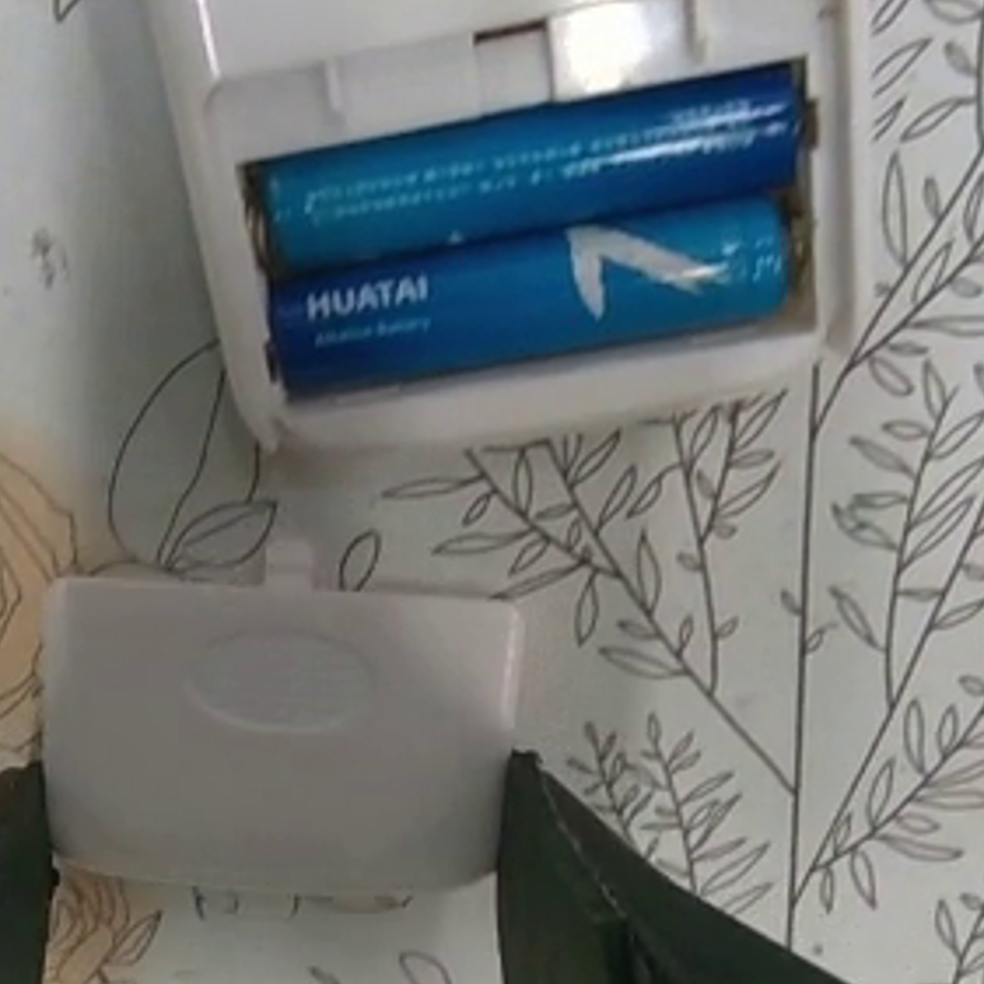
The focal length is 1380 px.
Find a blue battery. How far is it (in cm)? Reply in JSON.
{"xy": [691, 141], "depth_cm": 10.8}
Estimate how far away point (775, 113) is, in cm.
10.7
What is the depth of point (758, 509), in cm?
13.6
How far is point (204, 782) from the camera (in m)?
0.141
